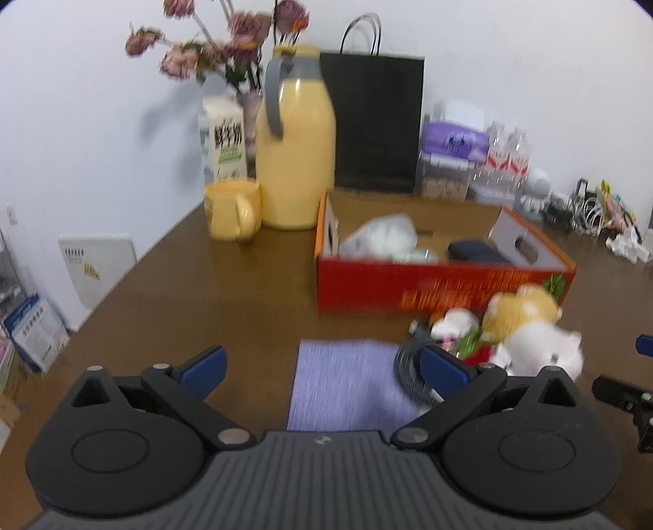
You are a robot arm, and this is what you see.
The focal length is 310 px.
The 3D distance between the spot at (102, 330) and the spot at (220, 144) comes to 0.389 m.
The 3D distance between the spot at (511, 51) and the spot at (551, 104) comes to 0.181 m.
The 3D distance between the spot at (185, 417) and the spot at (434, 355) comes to 0.100 m.
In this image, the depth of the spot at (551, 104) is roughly 0.542 m.
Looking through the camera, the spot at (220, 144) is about 0.511 m away.
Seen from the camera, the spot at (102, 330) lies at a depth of 0.280 m.
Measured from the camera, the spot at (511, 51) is 0.490 m away.
